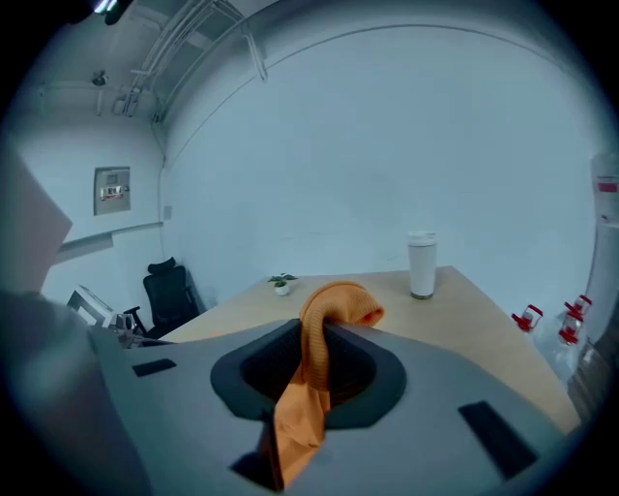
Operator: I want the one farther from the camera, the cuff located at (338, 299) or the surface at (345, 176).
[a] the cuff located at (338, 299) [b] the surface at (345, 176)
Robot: b
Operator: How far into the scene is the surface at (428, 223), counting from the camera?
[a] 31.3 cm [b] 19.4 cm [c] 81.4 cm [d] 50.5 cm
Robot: d
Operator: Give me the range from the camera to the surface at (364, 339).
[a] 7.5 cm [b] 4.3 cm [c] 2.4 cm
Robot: a
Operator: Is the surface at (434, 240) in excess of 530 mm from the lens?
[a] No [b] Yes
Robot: a
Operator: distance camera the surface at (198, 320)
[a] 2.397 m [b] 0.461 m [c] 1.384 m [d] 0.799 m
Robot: b
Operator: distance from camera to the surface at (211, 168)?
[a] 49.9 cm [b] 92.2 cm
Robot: b
